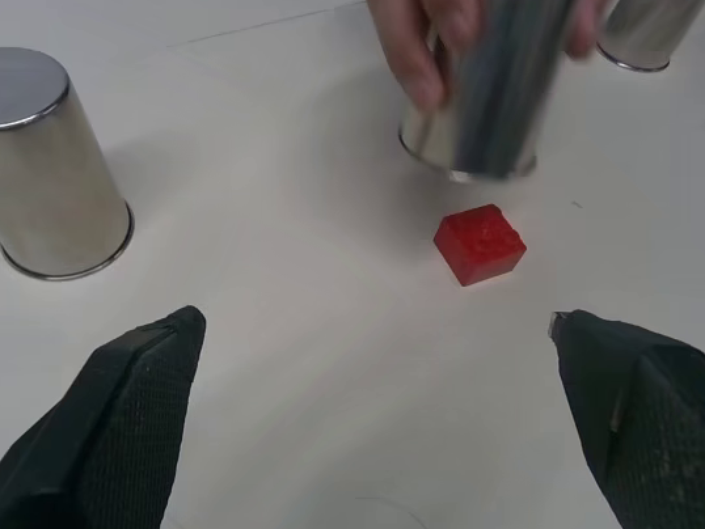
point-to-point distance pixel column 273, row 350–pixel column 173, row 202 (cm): 10.1
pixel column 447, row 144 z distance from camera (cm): 20.2
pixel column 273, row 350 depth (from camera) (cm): 22.6
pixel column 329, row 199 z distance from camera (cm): 28.1
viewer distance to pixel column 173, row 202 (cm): 26.8
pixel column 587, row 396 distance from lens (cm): 8.6
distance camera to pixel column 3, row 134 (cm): 18.3
